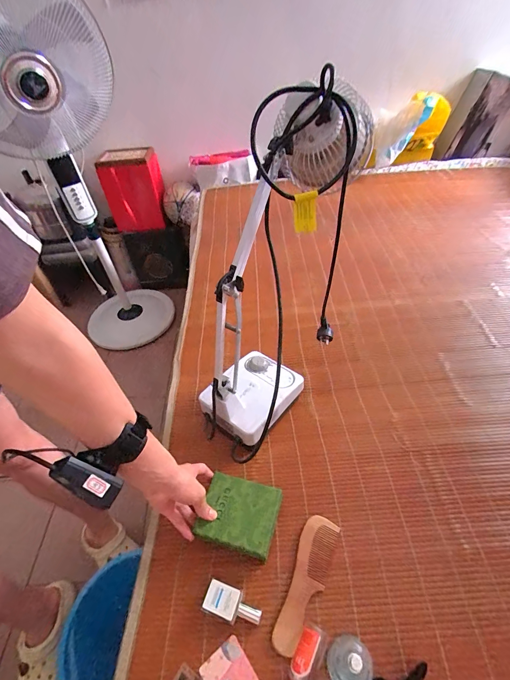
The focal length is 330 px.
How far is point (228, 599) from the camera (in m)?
0.44
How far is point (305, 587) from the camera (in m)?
0.47
